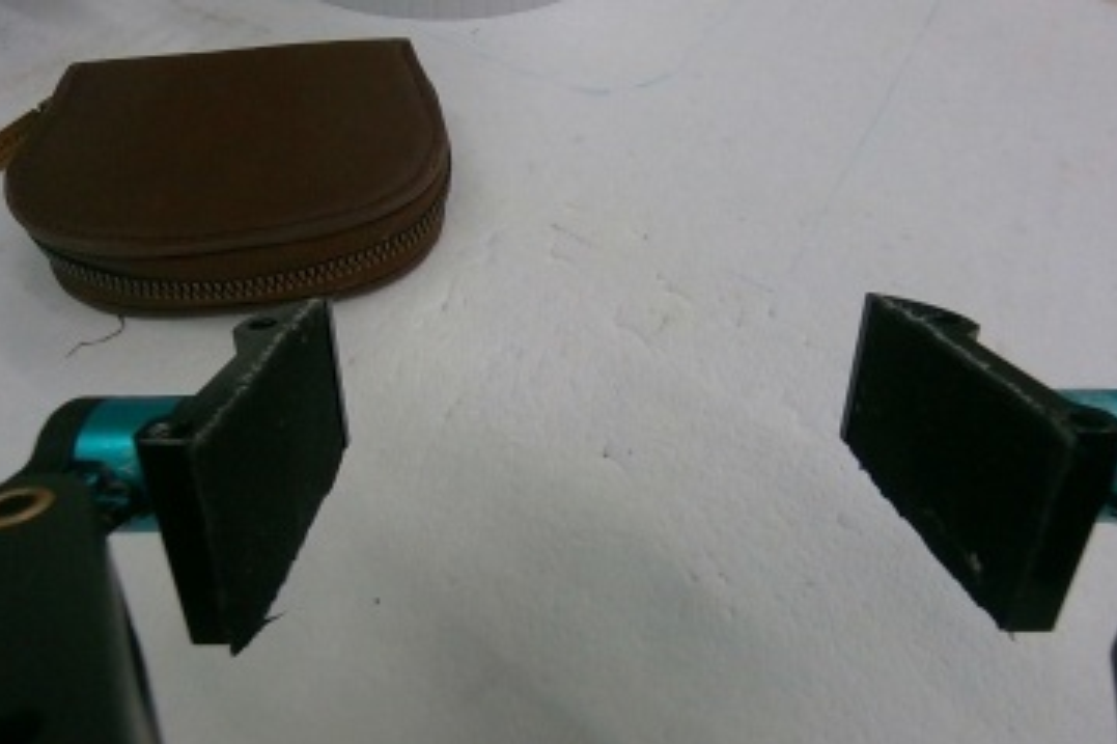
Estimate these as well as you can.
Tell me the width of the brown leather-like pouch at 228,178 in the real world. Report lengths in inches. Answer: around 4 in
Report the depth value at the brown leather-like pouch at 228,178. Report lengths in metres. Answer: around 0.16 m
